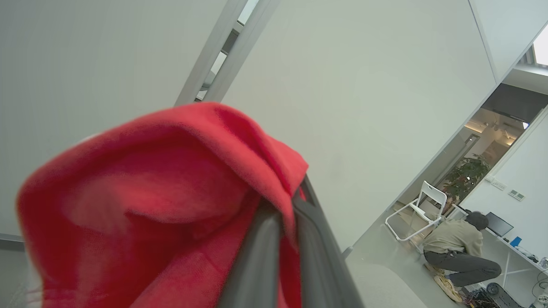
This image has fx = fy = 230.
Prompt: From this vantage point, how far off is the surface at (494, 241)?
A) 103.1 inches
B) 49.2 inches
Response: A

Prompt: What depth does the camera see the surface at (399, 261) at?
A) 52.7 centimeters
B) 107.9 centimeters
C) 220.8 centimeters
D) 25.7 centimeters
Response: C

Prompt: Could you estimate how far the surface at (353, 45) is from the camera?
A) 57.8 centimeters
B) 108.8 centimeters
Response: A

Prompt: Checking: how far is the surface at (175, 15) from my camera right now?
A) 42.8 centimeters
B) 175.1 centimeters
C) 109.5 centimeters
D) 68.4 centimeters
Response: A

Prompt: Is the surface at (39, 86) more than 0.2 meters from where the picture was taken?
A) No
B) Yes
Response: B

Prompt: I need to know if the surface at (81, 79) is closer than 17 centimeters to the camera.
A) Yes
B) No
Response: B

